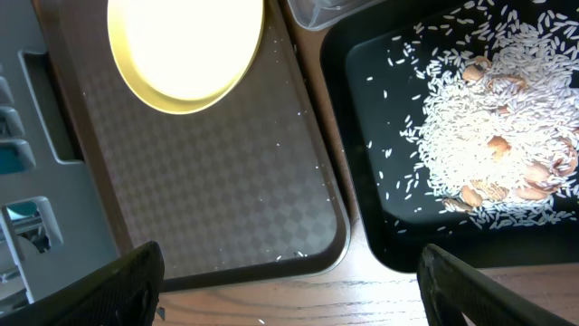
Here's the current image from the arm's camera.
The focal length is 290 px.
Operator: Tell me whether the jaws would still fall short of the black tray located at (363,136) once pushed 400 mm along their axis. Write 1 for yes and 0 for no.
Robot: 0
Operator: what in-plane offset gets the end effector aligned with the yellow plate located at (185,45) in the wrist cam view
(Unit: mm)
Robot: The move is 105 mm left and 55 mm up.
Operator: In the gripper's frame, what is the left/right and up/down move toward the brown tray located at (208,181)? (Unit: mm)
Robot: In gripper coordinates, pointing the fingers straight at the brown tray located at (208,181) calls for a shift of 85 mm left and 78 mm down.
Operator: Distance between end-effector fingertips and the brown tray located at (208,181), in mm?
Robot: Estimated at 234 mm.
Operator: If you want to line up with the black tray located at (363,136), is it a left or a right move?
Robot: Looks like right.
